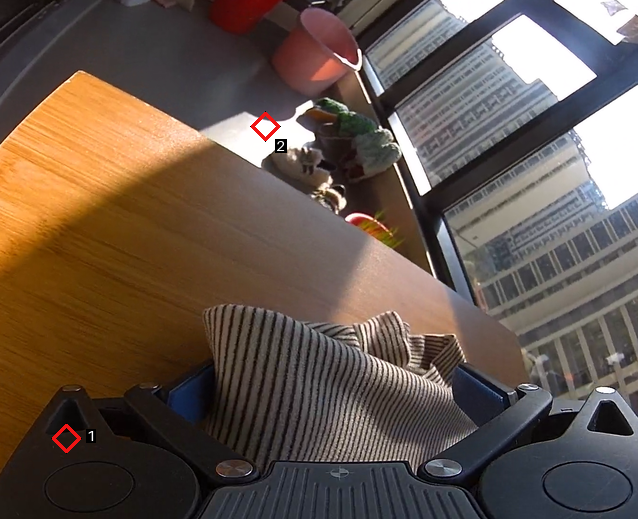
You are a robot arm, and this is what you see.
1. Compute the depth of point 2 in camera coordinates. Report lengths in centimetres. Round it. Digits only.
131
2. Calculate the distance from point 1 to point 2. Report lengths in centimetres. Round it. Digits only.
138
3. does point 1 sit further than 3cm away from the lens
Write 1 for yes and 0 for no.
1
